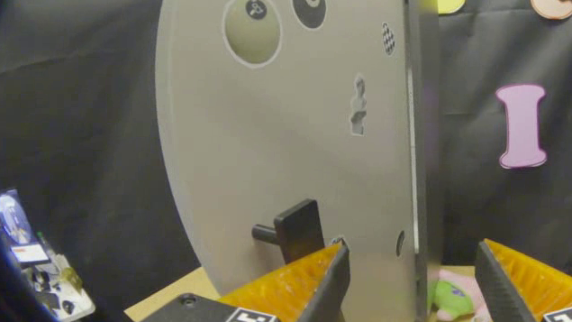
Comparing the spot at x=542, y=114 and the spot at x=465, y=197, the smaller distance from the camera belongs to the spot at x=542, y=114.
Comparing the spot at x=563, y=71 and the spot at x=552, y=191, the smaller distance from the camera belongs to the spot at x=563, y=71.
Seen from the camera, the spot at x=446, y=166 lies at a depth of thirty-eight inches.
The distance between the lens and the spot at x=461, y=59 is thirty-three inches.
